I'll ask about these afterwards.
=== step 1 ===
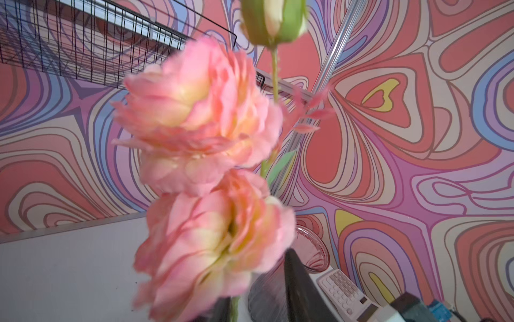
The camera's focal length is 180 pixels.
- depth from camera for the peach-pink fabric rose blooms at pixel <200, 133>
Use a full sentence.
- The peach-pink fabric rose blooms at pixel <200, 133> lie at roughly 69 mm from the camera.
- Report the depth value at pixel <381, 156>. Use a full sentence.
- Seen from the camera, pixel <381, 156> lies at a depth of 568 mm.
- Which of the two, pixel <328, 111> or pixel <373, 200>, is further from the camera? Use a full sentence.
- As for pixel <328, 111> and pixel <373, 200>, the farther away is pixel <328, 111>.
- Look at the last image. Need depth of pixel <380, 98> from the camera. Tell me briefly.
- The camera is separated from pixel <380, 98> by 573 mm.
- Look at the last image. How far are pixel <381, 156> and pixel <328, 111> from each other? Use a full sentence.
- Taking depth into account, pixel <381, 156> and pixel <328, 111> are 242 mm apart.
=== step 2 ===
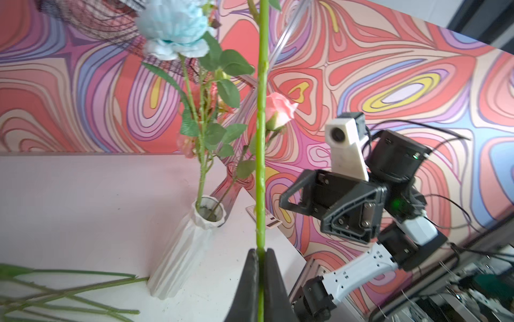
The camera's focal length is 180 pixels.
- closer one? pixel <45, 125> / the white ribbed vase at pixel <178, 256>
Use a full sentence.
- Comparing pixel <45, 125> with the white ribbed vase at pixel <178, 256>, the nearer to the camera is the white ribbed vase at pixel <178, 256>.
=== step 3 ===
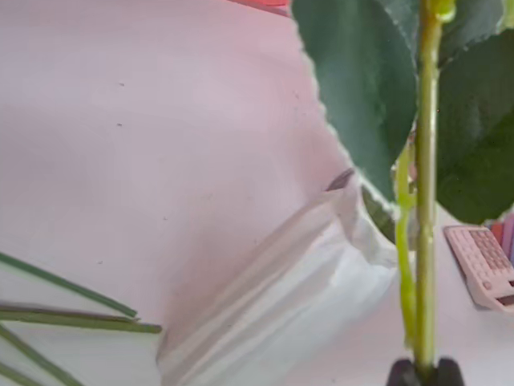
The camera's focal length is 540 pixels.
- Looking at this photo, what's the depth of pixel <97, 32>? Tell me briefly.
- The camera depth at pixel <97, 32> is 629 mm.
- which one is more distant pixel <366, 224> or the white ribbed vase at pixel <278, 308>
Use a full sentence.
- From the camera's viewpoint, the farther of pixel <366, 224> and the white ribbed vase at pixel <278, 308> is the white ribbed vase at pixel <278, 308>.
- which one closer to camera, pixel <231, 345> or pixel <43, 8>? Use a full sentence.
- Between pixel <231, 345> and pixel <43, 8>, the one that comes first in depth is pixel <231, 345>.
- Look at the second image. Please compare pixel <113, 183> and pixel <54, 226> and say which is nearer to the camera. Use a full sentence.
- Weighing pixel <113, 183> against pixel <54, 226> for camera distance, the nearer is pixel <54, 226>.
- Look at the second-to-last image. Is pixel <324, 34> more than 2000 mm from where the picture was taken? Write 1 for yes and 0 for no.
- 0
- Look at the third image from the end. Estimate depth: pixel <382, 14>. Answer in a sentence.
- The distance from the camera to pixel <382, 14> comes out to 573 mm.
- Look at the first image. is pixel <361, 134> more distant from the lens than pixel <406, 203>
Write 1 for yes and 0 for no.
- 1
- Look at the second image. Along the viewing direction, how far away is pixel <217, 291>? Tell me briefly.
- Pixel <217, 291> appears at a camera distance of 485 mm.
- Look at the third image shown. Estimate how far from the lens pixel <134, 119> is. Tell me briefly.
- The depth of pixel <134, 119> is 597 mm.
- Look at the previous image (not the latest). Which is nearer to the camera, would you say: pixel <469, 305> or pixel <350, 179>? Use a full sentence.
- Of pixel <469, 305> and pixel <350, 179>, the one in front from the camera's view is pixel <350, 179>.
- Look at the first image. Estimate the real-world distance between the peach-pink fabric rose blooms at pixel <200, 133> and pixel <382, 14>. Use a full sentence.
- The vector from the peach-pink fabric rose blooms at pixel <200, 133> to pixel <382, 14> has a length of 778 mm.
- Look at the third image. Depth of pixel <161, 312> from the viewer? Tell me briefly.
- Along the camera's viewing axis, pixel <161, 312> is 514 mm out.
